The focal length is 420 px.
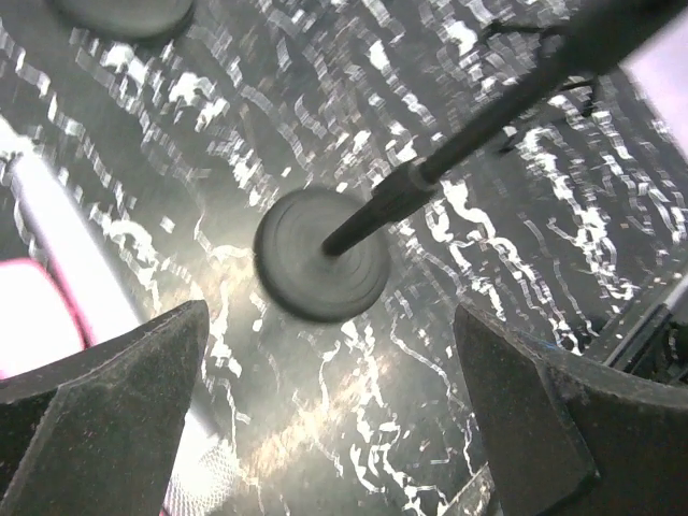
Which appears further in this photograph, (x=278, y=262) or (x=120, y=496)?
(x=278, y=262)

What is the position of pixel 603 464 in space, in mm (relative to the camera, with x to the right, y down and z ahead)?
(45, 34, 70)

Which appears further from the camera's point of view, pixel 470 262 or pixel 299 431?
pixel 470 262

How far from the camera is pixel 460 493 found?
1.071 feet

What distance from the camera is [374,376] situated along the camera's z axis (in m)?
0.325

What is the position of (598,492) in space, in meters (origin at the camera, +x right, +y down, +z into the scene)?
(0.046, 0.041, 0.073)

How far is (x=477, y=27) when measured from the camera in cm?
48.5

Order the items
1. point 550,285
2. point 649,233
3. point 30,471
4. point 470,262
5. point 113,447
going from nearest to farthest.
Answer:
point 30,471, point 113,447, point 470,262, point 550,285, point 649,233

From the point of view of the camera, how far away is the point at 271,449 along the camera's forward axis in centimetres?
28.3

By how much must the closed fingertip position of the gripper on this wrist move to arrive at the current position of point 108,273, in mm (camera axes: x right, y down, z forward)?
(-135, -11, 102)

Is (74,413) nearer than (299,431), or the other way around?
(74,413)

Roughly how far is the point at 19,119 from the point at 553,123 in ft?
1.697

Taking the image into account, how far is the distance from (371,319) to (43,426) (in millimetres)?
283

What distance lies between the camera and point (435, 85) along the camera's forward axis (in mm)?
434

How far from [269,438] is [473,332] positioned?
202 mm

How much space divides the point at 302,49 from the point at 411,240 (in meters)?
0.200

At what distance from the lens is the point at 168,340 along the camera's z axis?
0.113 metres

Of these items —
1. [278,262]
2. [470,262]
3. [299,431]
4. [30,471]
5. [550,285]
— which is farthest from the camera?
[550,285]

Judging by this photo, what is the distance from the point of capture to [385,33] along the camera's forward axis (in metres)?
0.427

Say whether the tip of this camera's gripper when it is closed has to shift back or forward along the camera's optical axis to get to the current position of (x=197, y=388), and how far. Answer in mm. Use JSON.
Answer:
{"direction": "forward", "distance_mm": 127}

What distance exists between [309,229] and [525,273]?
0.224 m

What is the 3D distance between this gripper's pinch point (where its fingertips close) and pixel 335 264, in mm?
180

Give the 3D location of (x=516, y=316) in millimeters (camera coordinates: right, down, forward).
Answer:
(169, 52, 393)

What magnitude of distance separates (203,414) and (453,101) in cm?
37.7

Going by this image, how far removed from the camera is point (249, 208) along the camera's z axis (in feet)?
1.061

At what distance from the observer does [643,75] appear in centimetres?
58.6

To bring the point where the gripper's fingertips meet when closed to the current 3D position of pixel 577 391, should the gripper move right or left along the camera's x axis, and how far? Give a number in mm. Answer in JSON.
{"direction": "right", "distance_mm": 47}
